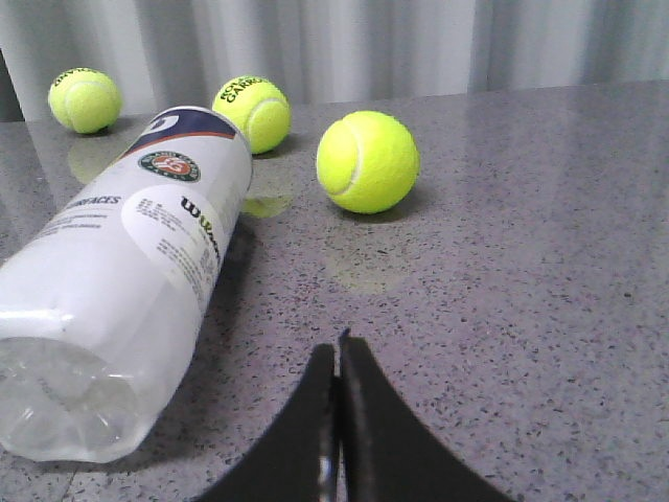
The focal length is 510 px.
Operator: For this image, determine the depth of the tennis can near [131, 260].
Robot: around 0.179 meters
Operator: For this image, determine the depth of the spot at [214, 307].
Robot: around 0.263 meters
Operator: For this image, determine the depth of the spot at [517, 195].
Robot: around 0.360 meters
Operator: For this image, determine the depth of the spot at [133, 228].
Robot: around 0.192 meters
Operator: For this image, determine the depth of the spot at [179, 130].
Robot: around 0.286 meters
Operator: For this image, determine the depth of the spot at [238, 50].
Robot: around 0.602 meters
